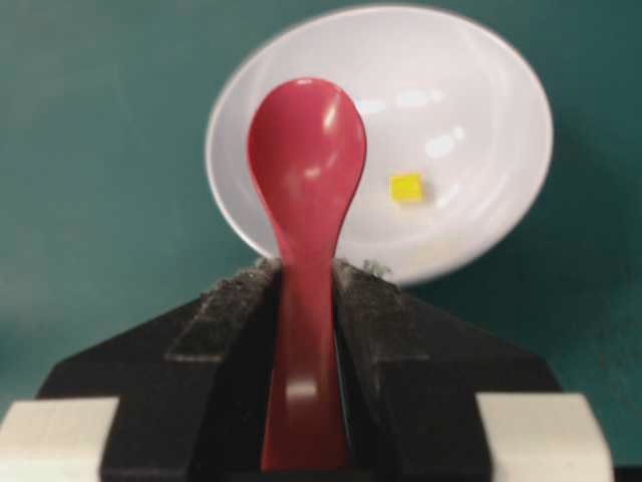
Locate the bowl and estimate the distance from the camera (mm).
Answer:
(480, 121), 332 mm

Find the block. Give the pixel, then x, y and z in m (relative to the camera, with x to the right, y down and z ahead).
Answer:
(404, 186), at (0.045, -0.033, 0.338)

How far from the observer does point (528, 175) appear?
285mm

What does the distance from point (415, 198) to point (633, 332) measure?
0.399 ft

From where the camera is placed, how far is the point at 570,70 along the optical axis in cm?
38.5

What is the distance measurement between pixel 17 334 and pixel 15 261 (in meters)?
0.046

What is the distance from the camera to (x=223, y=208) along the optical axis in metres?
0.286

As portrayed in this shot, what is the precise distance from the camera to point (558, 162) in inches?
14.06

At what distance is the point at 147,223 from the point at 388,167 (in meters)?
0.141

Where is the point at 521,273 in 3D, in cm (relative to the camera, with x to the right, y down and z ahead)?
(10.3, 1.2, 32.9)

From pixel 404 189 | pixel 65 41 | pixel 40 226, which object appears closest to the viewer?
pixel 404 189

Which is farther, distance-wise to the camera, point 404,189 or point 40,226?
point 40,226

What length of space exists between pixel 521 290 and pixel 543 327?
22 millimetres

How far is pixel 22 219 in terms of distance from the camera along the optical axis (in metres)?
0.388

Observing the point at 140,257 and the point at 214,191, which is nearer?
the point at 214,191

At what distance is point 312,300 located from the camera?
160 millimetres

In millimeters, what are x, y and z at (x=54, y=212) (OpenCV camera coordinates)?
(-156, -22, 388)

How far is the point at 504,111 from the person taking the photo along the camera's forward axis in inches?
12.48

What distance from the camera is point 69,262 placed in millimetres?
371
